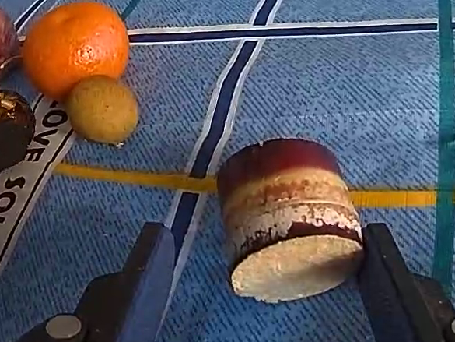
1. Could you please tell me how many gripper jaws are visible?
There are two gripper jaws visible.
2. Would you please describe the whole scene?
A short cylindrical piece with a dark red, tan and whitish side and a pale cut face sits between two dark gripper jaws on a blue patterned cloth. The cloth has dark blue, white, yellow and green stripes. At the upper left are a bright orange citrus fruit, a smaller brownish-yellow round item and other partly visible items, next to a strip with printed lettering.
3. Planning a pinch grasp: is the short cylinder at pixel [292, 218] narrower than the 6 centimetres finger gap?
yes
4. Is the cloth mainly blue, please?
Yes, the cloth is mainly blue.
